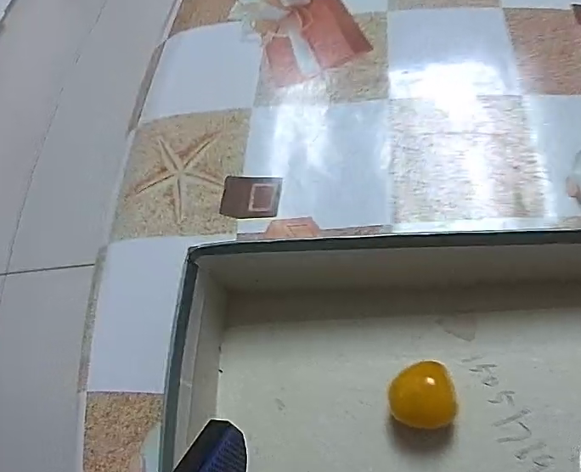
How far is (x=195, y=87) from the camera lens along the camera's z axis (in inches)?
10.29

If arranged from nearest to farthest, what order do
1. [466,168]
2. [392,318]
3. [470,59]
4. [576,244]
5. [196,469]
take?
[196,469] < [576,244] < [392,318] < [466,168] < [470,59]

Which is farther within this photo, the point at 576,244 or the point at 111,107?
the point at 111,107

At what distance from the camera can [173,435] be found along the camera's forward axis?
0.154 metres

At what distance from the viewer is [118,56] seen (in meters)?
1.233

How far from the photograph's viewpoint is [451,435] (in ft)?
0.516

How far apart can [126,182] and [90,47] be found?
4.107 ft

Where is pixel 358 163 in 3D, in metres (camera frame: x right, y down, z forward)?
(0.029, -0.031, 0.221)

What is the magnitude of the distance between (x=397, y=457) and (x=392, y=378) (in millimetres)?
28

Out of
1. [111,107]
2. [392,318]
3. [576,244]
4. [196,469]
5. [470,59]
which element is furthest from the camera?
[111,107]

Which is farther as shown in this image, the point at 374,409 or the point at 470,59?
the point at 470,59

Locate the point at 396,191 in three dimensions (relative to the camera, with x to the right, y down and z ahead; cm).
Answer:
(4.3, -1.8, 21.1)

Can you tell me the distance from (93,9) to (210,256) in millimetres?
1510

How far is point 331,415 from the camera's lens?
6.75 inches

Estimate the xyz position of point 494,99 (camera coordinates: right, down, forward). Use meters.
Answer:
(0.090, -0.064, 0.221)

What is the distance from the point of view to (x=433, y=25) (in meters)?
0.252

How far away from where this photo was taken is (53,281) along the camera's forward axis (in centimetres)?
96.9

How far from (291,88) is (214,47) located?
0.059m

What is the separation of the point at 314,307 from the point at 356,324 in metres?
0.017

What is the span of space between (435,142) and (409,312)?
0.080 meters

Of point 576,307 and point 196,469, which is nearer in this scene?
point 196,469

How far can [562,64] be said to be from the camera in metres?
0.222

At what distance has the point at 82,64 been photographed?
1.265m
